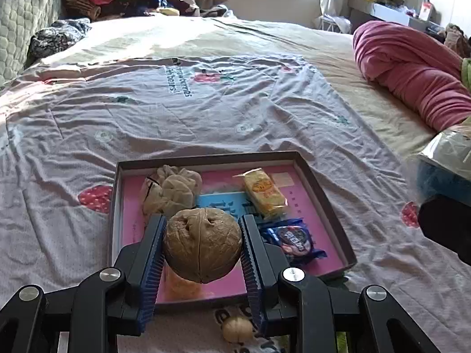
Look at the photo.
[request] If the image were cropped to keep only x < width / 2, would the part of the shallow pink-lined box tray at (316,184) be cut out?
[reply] Yes
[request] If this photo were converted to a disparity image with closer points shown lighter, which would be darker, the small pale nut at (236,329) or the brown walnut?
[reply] The small pale nut
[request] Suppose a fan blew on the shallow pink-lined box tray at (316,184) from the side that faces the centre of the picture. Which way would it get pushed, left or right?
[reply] Right
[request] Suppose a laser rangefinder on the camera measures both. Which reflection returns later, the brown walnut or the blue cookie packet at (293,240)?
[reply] The blue cookie packet
